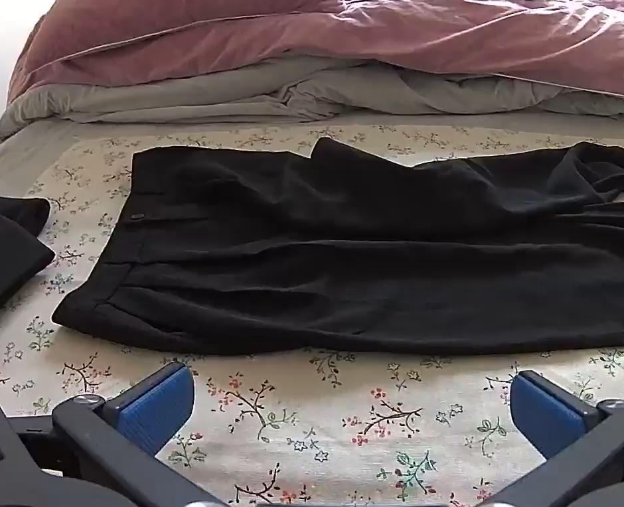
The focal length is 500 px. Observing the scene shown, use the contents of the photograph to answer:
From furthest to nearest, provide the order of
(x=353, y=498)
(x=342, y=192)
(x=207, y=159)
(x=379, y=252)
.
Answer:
(x=207, y=159)
(x=342, y=192)
(x=379, y=252)
(x=353, y=498)

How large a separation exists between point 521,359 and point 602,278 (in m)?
0.153

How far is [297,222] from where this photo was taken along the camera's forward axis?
54.5 centimetres

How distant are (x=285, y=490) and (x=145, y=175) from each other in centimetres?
48.6

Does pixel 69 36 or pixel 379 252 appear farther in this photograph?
pixel 69 36

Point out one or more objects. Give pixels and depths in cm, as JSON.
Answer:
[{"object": "black pants", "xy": [367, 268], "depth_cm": 48.7}, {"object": "floral sheet", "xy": [340, 440], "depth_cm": 33.8}]

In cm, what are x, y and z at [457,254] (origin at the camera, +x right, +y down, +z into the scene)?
(14.6, 0.1, 48.6)

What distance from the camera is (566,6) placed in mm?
860

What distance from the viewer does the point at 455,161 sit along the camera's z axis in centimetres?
55.8

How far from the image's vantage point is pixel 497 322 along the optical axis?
0.415 metres

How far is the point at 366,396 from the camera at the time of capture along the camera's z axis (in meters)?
0.367

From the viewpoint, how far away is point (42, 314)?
47.2 cm

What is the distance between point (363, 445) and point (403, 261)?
210 mm

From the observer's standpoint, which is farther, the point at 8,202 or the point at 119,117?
the point at 119,117

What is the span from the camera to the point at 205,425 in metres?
0.356

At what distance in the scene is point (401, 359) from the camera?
1.292 ft

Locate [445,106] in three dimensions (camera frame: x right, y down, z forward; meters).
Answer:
(0.226, -0.255, 0.809)

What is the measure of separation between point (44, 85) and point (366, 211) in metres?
0.833
